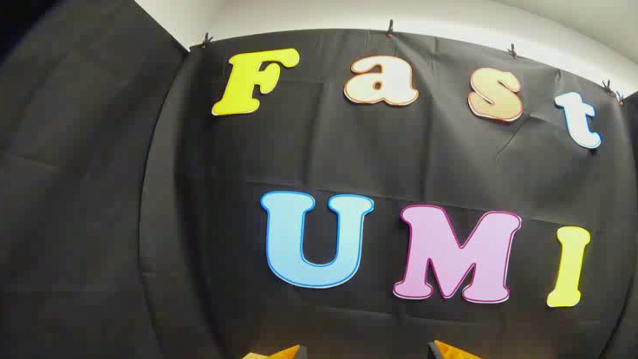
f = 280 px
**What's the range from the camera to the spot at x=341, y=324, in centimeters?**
roughly 73.8 cm

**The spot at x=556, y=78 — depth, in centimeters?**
roughly 75.7 cm

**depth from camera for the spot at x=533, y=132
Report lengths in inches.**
roughly 28.7 in

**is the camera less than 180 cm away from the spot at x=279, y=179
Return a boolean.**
true

